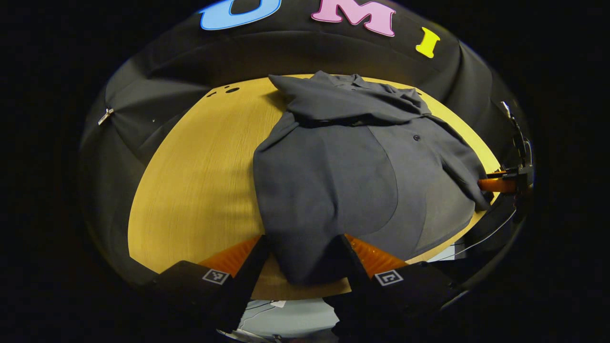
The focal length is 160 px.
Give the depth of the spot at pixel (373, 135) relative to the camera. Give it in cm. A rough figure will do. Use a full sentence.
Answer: The spot at pixel (373, 135) appears at a camera distance of 22 cm.
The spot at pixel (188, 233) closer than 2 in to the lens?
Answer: no
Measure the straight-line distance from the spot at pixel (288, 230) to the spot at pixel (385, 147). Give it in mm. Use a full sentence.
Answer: Going straight from the spot at pixel (288, 230) to the spot at pixel (385, 147) covers 190 mm.
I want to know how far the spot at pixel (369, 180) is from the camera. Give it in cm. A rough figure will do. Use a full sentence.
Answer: The distance between the lens and the spot at pixel (369, 180) is 17 cm.
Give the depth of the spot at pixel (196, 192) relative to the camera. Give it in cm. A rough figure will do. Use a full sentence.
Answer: The camera is separated from the spot at pixel (196, 192) by 17 cm.
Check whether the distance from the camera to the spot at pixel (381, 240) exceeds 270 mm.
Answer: no
